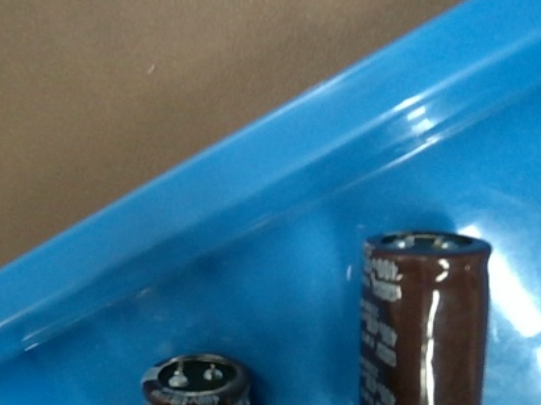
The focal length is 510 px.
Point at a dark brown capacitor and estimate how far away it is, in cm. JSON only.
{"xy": [427, 287], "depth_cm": 11.4}
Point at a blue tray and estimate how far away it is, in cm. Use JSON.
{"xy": [496, 125], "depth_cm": 12.8}
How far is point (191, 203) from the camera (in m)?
0.11
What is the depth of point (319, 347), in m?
0.15
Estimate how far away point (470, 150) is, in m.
0.13
